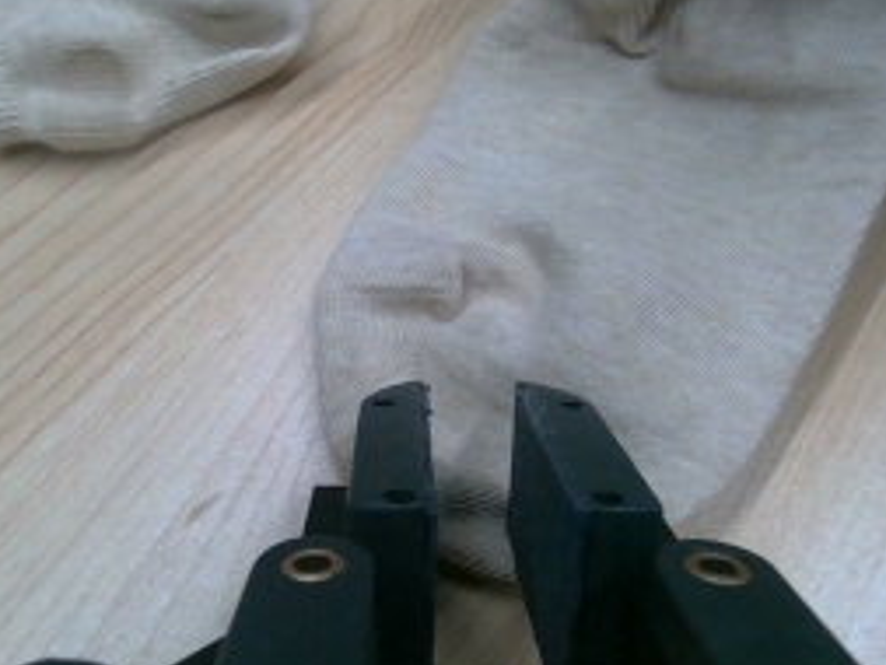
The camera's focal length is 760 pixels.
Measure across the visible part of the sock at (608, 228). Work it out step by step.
Actual span ≈ 7.6 cm
Opposite edges: (422, 135), (817, 332)
Span in the image = sqrt((817 - 422)^2 + (332 - 135)^2) = 441 px
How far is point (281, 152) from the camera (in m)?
0.150
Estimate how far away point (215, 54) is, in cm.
15.1
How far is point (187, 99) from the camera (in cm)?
14.9
